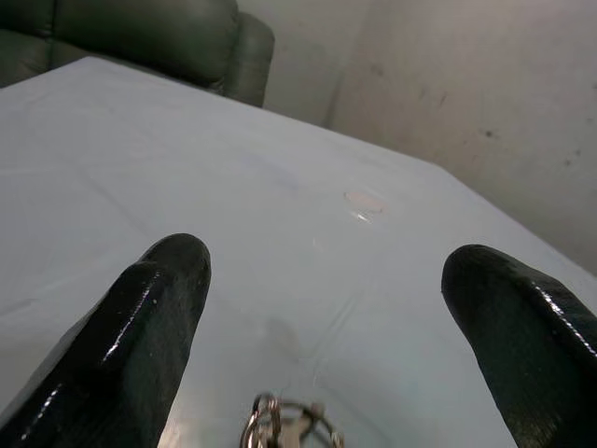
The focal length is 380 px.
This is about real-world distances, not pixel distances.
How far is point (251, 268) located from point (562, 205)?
826 mm

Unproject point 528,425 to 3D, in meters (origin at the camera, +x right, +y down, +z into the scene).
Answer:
(0.042, 0.037, 0.070)

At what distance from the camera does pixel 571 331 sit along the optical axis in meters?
0.06

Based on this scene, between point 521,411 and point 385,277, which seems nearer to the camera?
point 521,411

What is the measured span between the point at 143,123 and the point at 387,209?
0.985 feet

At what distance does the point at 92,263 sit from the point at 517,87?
97.3cm

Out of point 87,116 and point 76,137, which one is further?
point 87,116

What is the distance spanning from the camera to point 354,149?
29.73 inches

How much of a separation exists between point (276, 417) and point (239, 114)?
0.56 metres

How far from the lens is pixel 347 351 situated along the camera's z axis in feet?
0.68

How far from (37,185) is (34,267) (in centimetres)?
8.7

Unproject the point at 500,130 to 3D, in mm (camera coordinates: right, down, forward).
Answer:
(463, -222, 893)

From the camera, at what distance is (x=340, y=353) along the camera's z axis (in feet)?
0.67

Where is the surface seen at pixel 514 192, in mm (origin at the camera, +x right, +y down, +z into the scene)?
(478, -71, 859)

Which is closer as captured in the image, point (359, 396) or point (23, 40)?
point (359, 396)

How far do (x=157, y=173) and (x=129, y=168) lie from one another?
0.87 inches

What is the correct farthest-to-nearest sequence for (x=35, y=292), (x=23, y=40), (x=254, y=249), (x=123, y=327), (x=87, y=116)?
(x=23, y=40) → (x=87, y=116) → (x=254, y=249) → (x=35, y=292) → (x=123, y=327)

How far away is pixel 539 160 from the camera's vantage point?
83.8cm

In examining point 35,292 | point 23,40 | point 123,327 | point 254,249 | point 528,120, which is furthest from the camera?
point 23,40

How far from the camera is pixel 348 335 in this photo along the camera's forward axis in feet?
0.72

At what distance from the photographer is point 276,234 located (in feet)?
0.98

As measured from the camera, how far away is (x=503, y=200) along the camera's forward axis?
872 mm

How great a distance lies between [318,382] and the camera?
0.18 metres
